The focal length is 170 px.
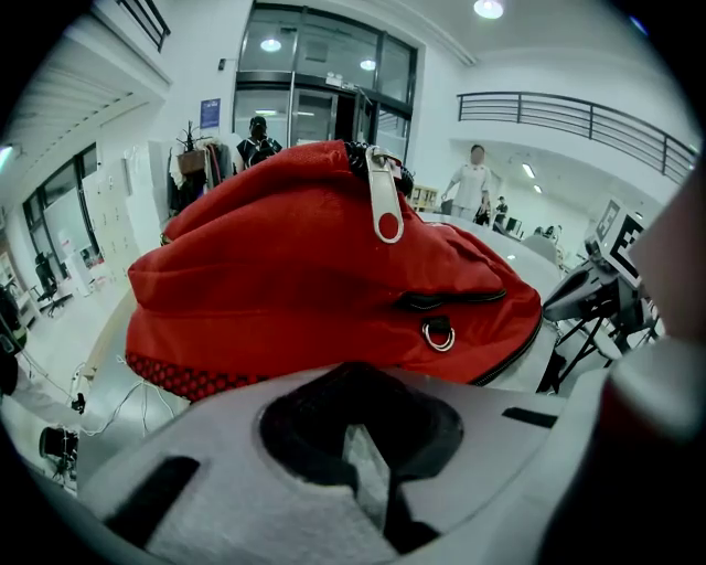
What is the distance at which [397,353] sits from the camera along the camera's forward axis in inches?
4.61

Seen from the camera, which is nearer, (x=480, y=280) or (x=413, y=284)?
(x=413, y=284)

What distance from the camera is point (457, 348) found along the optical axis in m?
0.123

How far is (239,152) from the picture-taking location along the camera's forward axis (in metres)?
1.148

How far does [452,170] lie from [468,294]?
5176 mm

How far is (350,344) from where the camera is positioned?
0.111 metres

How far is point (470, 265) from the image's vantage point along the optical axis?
138mm

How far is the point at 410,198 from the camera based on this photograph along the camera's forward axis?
226.4 cm

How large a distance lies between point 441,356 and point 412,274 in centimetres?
7.2

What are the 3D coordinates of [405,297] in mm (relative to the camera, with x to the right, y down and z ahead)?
(34, 10, 105)

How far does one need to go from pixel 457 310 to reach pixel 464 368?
5.2cm

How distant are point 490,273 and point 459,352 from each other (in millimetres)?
102

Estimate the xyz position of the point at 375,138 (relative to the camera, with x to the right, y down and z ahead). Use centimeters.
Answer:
(45.5, -288.8, 273.3)

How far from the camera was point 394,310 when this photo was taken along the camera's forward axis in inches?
4.93

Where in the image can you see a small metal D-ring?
(438,336)

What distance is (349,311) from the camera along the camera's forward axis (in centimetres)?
11.2

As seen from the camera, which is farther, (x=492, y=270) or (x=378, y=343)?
(x=492, y=270)

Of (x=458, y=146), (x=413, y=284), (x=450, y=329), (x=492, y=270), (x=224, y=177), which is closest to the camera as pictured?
(x=413, y=284)
